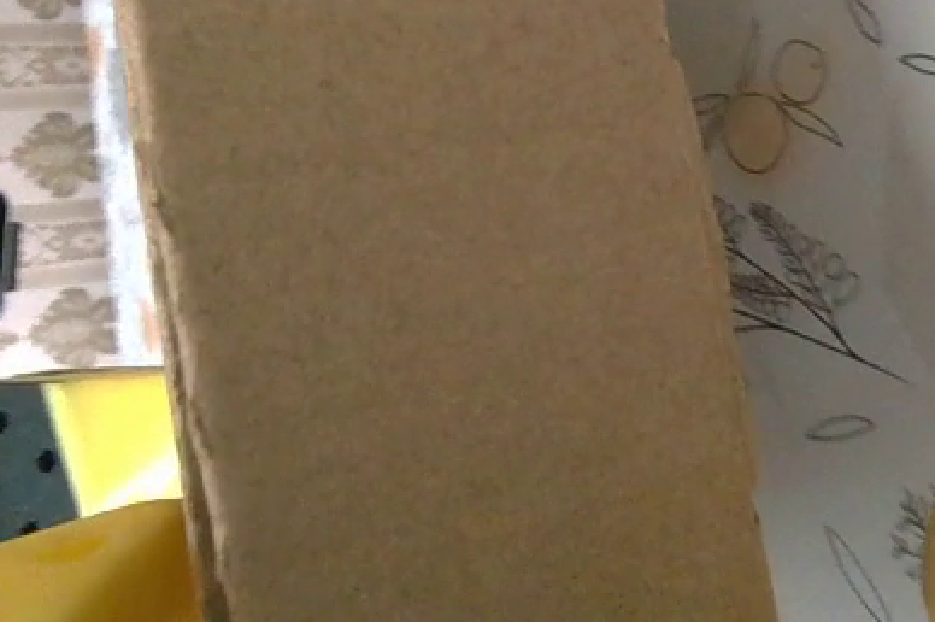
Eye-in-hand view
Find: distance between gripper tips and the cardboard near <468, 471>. ~28 mm
